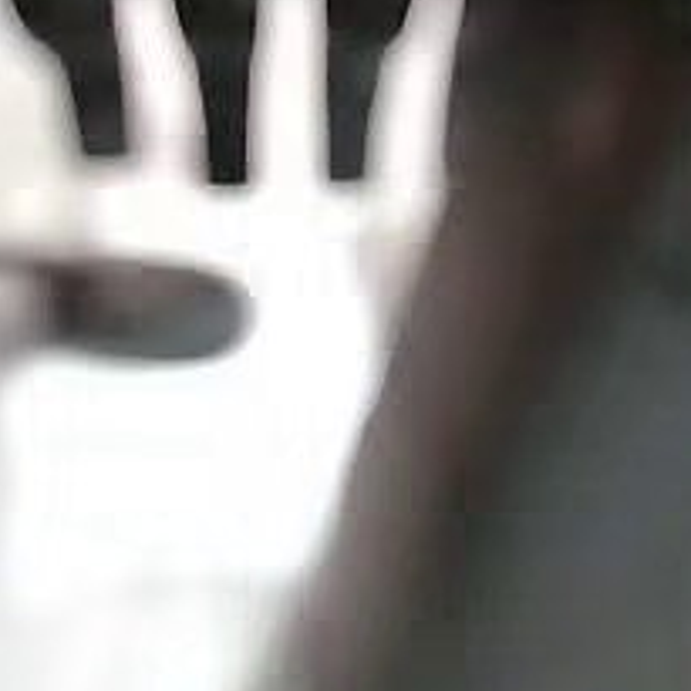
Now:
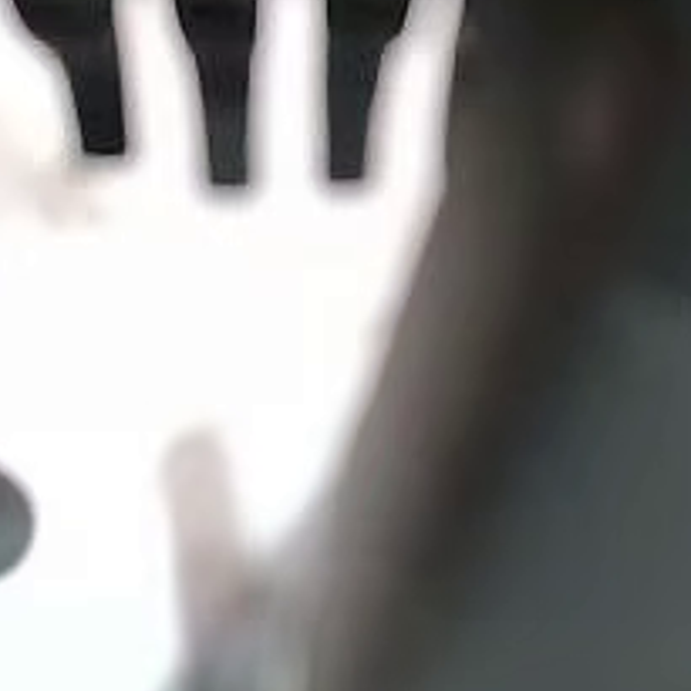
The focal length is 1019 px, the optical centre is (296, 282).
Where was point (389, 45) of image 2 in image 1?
on the gripper
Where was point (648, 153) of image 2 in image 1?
on the gripper
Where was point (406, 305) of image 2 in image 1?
on the gripper
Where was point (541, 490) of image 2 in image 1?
on the gripper
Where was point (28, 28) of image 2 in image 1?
on the gripper
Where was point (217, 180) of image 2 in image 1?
on the gripper
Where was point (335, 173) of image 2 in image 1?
on the gripper
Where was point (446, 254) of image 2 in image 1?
on the gripper
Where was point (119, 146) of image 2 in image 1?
on the gripper
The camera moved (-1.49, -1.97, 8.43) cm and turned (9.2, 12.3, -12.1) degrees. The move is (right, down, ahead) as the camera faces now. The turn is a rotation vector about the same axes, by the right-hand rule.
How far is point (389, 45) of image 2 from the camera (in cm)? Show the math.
Match in image 1: it moves with the camera, so can't triangulate
Depth by eye ≈ 13.8 cm
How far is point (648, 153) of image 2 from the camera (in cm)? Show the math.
Match in image 1: it moves with the camera, so can't triangulate
Depth by eye ≈ 5.0 cm
